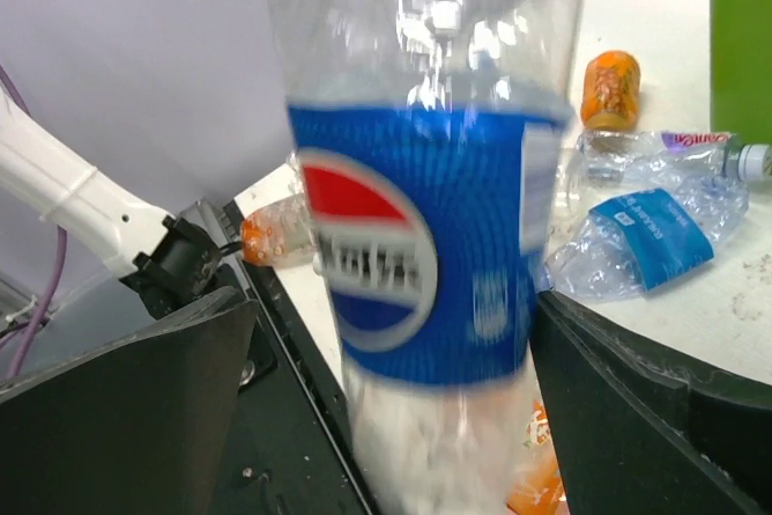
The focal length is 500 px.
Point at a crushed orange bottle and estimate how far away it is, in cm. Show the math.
Pixel: (610, 101)
Edges: (583, 89), (638, 91)
Size in the image = √((638 - 583)² + (91 - 89)²) = 55 px
True size ≈ 5.9 cm
Distance = focal length × true size / size in the image = 500 × 5.9 / 55 = 53.6 cm
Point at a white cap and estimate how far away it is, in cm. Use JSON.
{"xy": [756, 156], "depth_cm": 43.2}
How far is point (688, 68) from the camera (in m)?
0.604
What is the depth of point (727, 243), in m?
0.436
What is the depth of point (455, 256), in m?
0.117
